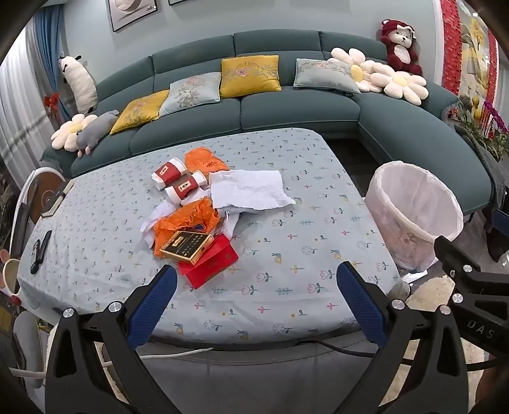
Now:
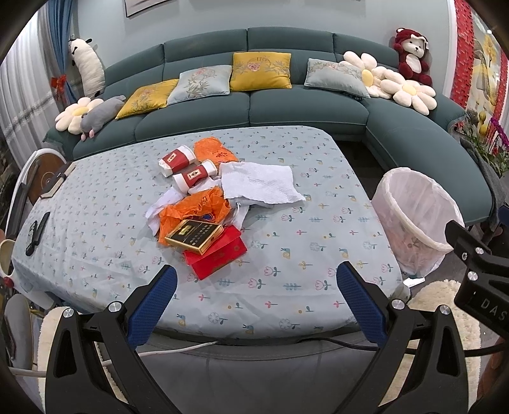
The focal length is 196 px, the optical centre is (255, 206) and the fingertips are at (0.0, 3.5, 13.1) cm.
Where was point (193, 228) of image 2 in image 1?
[186, 239]
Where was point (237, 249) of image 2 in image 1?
[229, 257]
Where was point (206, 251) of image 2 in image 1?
[197, 261]
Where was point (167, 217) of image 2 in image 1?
[161, 230]
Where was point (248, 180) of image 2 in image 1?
[238, 188]
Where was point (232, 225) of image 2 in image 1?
[222, 234]
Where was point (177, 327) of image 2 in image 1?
[175, 335]
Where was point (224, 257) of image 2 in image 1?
[217, 265]
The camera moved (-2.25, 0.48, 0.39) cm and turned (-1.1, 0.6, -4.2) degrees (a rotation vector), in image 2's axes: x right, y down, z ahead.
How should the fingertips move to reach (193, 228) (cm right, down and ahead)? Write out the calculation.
Match in image 1: (186, 239)
Lens distortion: too large to triangulate
Estimated depth ≈ 30.3 cm
Right of the camera ≈ -9.9 cm
Down from the camera ≈ 3.5 cm
Offset = (right, down, depth) - fingertips = (-9.9, 3.5, 30.3) - (0.0, 3.5, 13.1) = (-9.9, 0.0, 17.2) cm
Between the fingers? no
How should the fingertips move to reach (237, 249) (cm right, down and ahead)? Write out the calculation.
Match in image 1: (229, 257)
Lens distortion: too large to triangulate
Estimated depth ≈ 29.9 cm
Right of the camera = (x - centre x) * depth / focal length = (237 - 255) * 29.9 / 196 = -2.7 cm
Down from the camera = (y - centre y) * depth / focal length = (249 - 206) * 29.9 / 196 = 6.6 cm
Offset = (right, down, depth) - fingertips = (-2.7, 6.6, 29.9) - (0.0, 3.5, 13.1) = (-2.7, 3.1, 16.8) cm
Between the fingers? no
